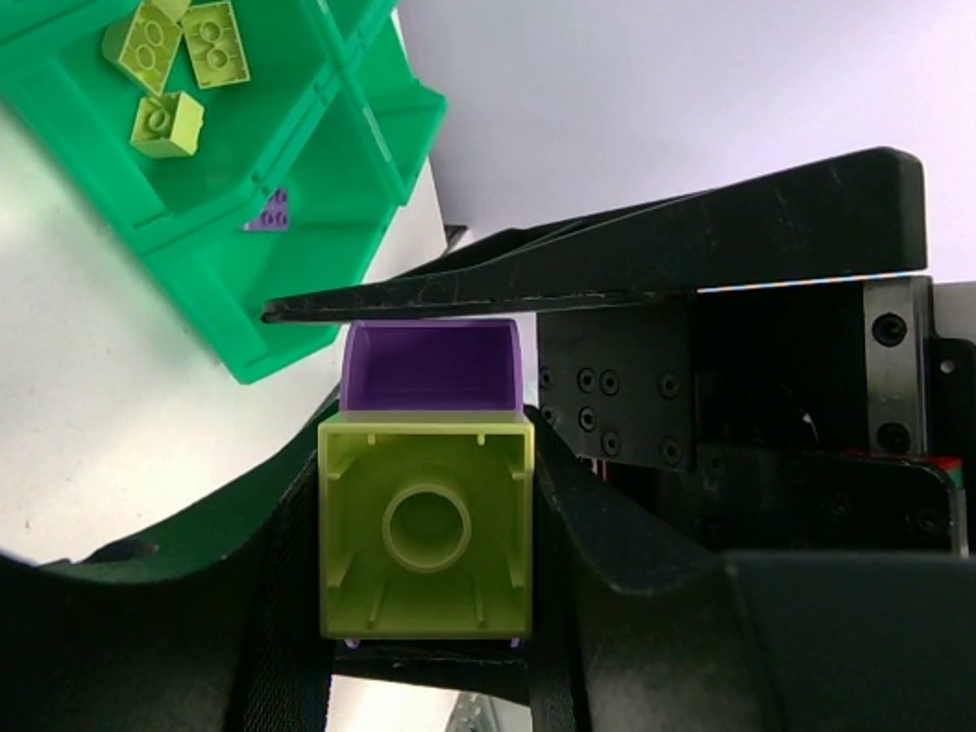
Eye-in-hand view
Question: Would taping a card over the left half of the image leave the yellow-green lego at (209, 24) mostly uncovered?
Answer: No.

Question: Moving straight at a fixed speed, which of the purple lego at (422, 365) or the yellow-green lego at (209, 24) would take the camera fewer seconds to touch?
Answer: The purple lego.

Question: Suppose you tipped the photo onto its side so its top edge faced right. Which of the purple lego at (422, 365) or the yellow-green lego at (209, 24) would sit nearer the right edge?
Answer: The yellow-green lego.

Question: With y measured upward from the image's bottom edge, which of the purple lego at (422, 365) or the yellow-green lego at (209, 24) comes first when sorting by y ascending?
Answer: The purple lego.

